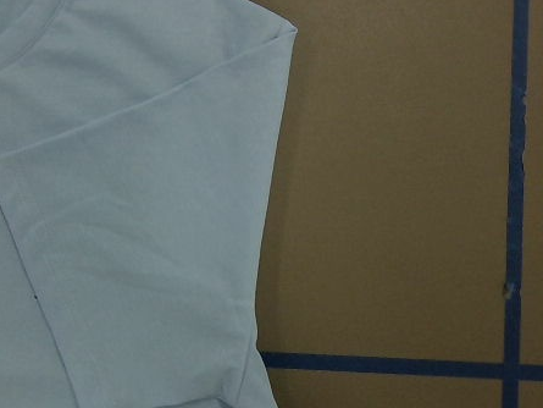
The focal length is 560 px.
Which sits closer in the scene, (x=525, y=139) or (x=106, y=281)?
(x=106, y=281)

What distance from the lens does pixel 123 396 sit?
0.34m

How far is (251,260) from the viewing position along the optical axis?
353mm

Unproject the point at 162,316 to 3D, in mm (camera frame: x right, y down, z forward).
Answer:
(-68, 70, 349)

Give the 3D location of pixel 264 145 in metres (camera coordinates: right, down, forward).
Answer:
(-0.005, -0.037, 0.360)

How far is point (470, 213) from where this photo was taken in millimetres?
370

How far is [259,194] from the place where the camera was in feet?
1.18

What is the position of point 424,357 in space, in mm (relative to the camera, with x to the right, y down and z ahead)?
(95, 96, 363)

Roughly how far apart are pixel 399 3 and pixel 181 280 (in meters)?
0.23

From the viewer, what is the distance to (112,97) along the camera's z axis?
1.171 ft

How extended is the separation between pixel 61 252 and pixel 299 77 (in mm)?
189

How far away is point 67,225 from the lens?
1.146ft

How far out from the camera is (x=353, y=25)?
0.37 m

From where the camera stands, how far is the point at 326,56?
368mm

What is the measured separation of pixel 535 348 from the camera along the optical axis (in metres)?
0.37

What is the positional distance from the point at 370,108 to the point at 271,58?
0.07 metres

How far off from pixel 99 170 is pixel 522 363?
0.962 feet

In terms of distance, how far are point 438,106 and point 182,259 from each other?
191 mm

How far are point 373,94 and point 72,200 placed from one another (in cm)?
20.5

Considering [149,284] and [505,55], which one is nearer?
[149,284]
